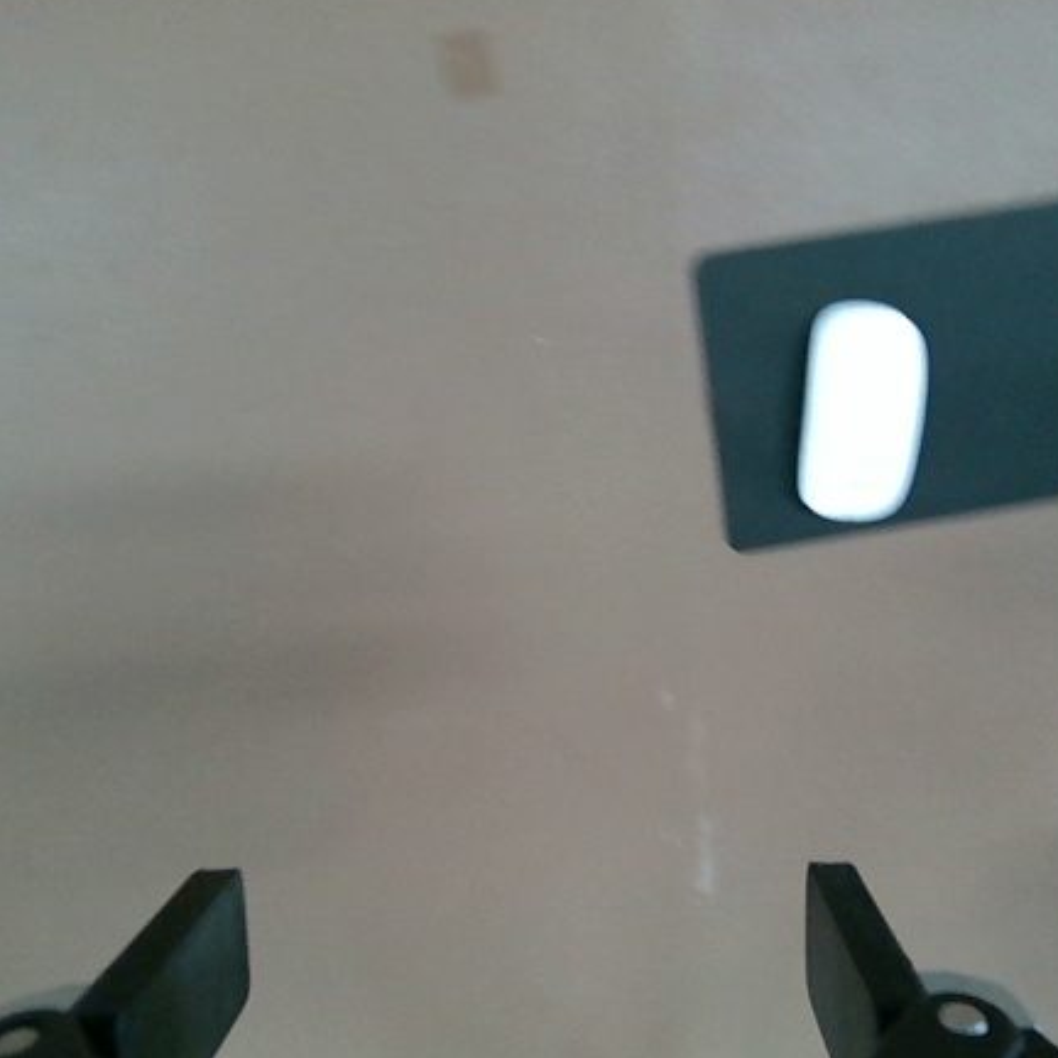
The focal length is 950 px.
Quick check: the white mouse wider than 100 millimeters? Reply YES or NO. NO.
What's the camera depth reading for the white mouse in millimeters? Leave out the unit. 493
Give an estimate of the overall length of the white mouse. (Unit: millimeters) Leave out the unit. 114
